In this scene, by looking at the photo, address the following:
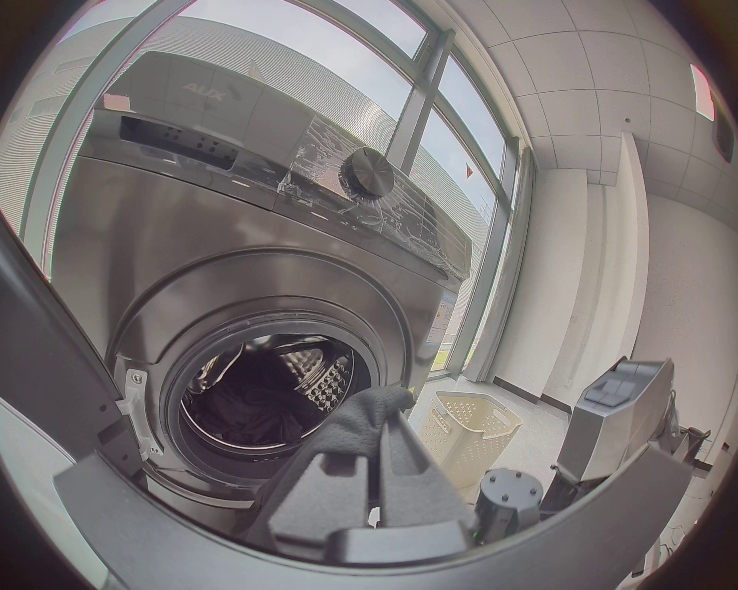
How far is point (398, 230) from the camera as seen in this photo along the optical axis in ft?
0.779

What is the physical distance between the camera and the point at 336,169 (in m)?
0.177

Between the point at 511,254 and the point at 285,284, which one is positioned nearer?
the point at 285,284

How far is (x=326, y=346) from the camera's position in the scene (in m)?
0.597

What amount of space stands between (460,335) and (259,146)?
2.091 meters

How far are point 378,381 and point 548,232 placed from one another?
257.9 centimetres

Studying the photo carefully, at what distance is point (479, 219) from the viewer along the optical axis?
5.429 ft

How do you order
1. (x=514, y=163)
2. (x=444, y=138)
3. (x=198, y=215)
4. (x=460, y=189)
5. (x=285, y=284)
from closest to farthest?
(x=198, y=215), (x=285, y=284), (x=444, y=138), (x=460, y=189), (x=514, y=163)

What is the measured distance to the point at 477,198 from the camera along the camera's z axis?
62.00 inches

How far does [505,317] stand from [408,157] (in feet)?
6.178

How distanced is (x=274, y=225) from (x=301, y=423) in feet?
1.268

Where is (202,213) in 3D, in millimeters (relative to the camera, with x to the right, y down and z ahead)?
(-134, -65, 126)

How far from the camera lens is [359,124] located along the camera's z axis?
0.801 meters

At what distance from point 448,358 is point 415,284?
6.284 ft

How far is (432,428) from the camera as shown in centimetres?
62.6

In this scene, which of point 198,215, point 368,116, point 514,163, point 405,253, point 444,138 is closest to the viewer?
point 198,215

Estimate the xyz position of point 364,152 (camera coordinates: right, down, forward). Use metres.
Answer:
(-0.003, -0.156, 0.191)

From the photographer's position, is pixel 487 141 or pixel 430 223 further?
pixel 487 141

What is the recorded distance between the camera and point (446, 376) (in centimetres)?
185.2

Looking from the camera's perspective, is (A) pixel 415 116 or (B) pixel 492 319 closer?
(A) pixel 415 116

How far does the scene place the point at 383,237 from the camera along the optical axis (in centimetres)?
23.2

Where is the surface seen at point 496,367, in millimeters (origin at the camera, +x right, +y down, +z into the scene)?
(1442, 819, 1939)

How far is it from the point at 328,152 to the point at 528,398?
8.509 feet
